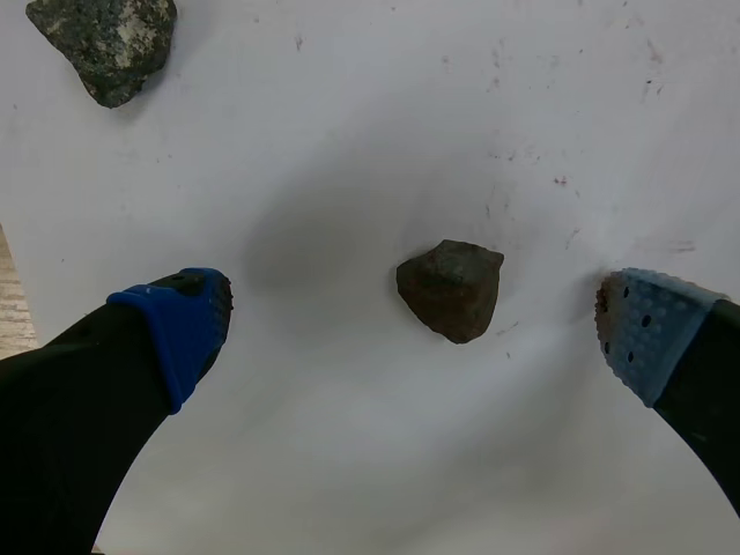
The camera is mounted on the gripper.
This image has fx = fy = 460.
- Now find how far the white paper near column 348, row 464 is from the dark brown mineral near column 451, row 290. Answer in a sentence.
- distance from the dark brown mineral near column 451, row 290 to the white paper near column 348, row 464 is roughly 8.0 cm
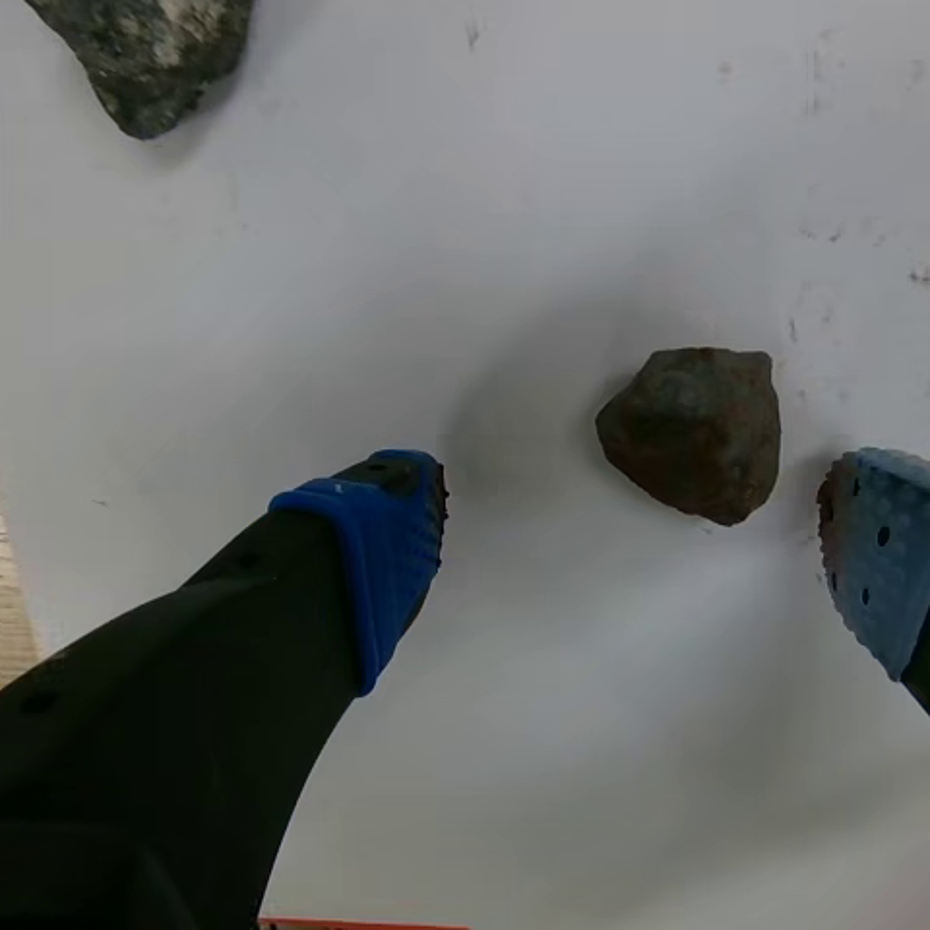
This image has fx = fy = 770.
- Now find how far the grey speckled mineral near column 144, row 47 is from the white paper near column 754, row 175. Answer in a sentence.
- distance from the white paper near column 754, row 175 to the grey speckled mineral near column 144, row 47 is roughly 7.4 cm
